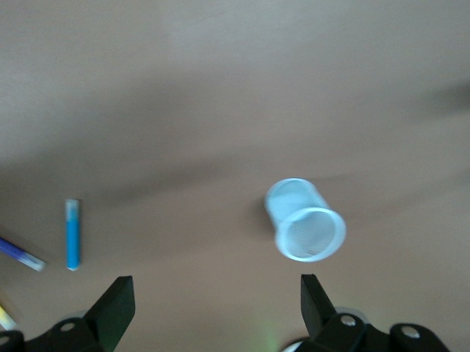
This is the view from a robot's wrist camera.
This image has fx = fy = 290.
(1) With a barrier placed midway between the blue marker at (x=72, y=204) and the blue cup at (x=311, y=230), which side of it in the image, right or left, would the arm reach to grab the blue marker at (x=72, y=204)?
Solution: left
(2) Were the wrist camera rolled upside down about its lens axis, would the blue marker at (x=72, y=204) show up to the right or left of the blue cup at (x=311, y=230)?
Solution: right
